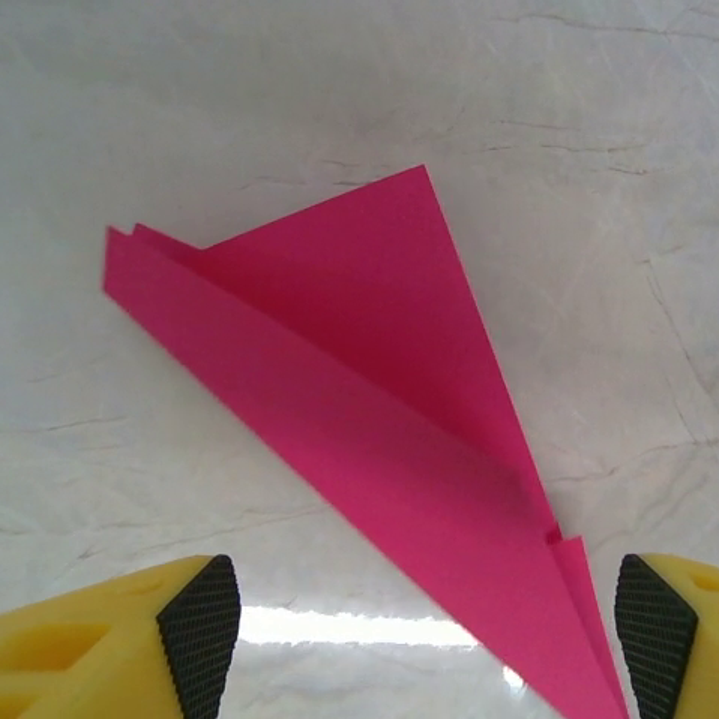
Query: State the distance between the gripper fingertips and the paper plane at pixel 383,434.
Result: 2.3 inches
